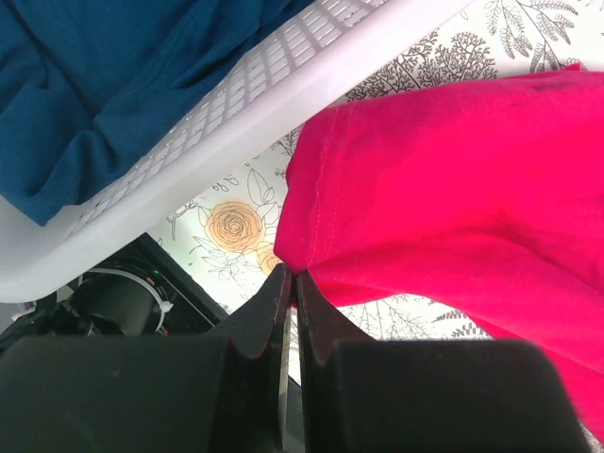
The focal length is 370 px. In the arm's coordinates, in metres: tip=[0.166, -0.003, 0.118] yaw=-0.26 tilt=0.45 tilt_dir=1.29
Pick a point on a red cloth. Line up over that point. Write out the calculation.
Red cloth: at (456, 193)
Spot straight below the gripper: (291, 190)
Gap right in the picture: about 0.101 m
Gap up in the picture: about 0.005 m
Picture right, in the arm's axes = (cos(yaw), sin(yaw)) = (cos(-0.26), sin(-0.26)) = (0.966, -0.257)
Picture up, in the arm's axes = (-sin(yaw), cos(yaw)) = (0.257, 0.966)
Move = gap right * picture right + gap up * picture up = 0.101 * (0.966, -0.257) + 0.005 * (0.257, 0.966) = (0.099, -0.021) m
Goal = tip + move = (0.166, -0.003) + (0.099, -0.021) = (0.265, -0.024) m
Distance to move = sqrt(0.099^2 + (-0.021)^2) = 0.101 m
Already lined up (within 0.02 m)? 0.101 >= 0.02, so no
